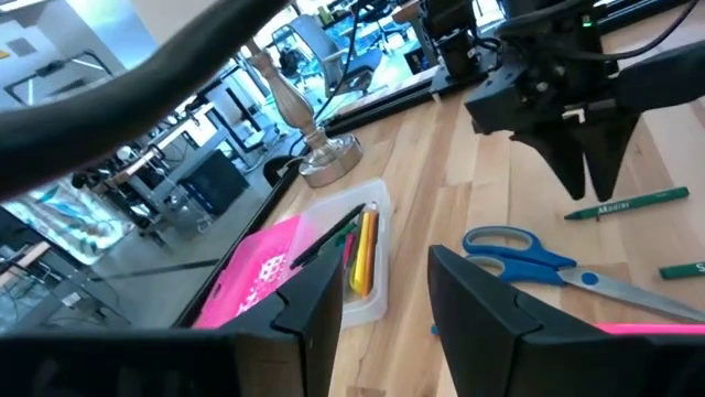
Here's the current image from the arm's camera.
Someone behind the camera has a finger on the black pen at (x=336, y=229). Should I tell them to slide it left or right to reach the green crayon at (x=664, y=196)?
right

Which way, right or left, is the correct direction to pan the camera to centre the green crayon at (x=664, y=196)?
right

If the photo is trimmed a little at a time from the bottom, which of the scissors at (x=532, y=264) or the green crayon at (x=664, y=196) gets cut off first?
the scissors

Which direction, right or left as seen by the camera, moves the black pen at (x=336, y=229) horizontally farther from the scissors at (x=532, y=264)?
left

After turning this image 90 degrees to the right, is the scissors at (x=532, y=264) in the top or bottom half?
bottom

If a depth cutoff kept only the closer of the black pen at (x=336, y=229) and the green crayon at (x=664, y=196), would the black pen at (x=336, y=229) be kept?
no

